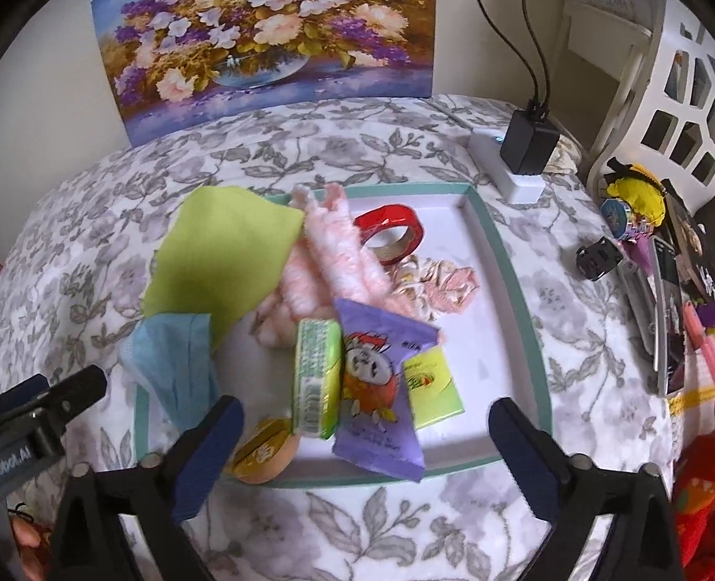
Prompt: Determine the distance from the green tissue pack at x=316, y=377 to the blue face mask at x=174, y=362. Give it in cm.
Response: 9.1 cm

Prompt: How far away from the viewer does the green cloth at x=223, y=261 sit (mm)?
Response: 174 mm

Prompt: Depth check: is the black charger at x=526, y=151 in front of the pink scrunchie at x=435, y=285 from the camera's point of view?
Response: No

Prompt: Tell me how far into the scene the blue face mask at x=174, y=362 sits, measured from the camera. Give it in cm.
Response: 15.2 cm

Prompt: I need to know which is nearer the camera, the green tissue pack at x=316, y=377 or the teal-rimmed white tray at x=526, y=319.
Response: The green tissue pack

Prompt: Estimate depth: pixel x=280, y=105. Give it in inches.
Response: 16.8 in

